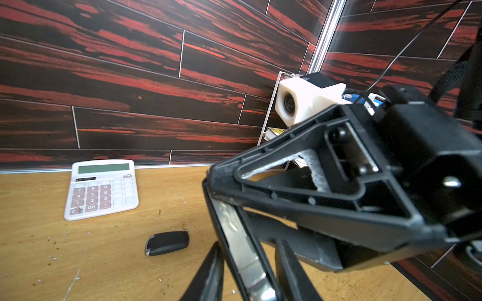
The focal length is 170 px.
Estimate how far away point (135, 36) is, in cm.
39.9
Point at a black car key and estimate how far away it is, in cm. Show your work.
Position in the image: (164, 242)
Edges: (164, 232), (168, 252)
Span in pixels = √((168 − 164)² + (252 − 232)²) = 20 px
Physical span ≈ 3.8 cm
Depth = focal length × physical span ÷ span in pixels = 170 × 3.8 ÷ 20 = 32.3 cm
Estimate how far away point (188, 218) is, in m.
0.405
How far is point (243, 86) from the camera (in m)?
0.603
